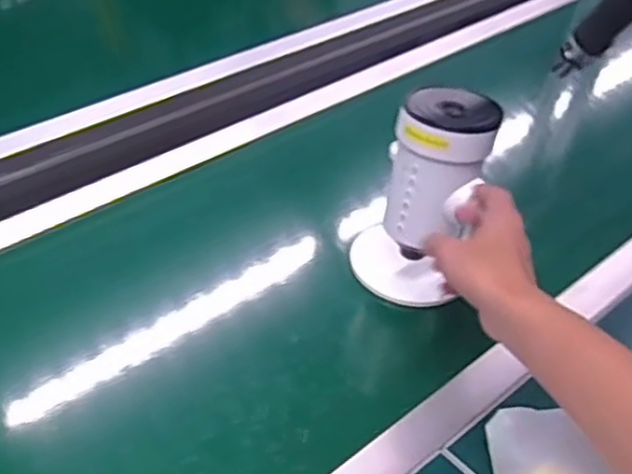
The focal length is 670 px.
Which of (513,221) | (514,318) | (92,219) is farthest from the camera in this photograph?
(92,219)

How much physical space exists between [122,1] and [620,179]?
4.497ft

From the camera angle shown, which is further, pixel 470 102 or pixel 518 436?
pixel 470 102

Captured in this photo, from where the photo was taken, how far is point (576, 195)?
2022 millimetres

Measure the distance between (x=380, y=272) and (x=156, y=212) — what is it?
3.226ft

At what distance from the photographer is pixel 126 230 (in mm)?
1530

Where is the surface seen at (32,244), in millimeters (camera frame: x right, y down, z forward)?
(-604, 18, 1395)

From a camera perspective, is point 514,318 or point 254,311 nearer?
point 514,318

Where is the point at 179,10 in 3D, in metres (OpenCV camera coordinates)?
(-0.322, -0.502, 1.642)

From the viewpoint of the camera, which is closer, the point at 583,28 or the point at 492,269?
the point at 492,269

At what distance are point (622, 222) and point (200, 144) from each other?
119.5cm

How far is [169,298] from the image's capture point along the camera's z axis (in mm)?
1577

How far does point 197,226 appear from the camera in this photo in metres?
1.653

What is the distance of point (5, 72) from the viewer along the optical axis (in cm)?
152.8

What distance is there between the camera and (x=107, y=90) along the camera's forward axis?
5.415 ft

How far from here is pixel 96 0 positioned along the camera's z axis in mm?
1585

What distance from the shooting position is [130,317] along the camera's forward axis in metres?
1.514

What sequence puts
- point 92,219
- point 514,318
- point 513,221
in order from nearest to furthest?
point 514,318 < point 513,221 < point 92,219

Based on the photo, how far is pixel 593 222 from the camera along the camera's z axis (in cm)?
204.3

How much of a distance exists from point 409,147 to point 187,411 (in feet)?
1.001

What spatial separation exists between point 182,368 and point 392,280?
0.796 feet

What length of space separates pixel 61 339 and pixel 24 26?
2.246ft

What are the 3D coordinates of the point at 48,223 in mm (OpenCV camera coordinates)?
(-566, -26, 1401)
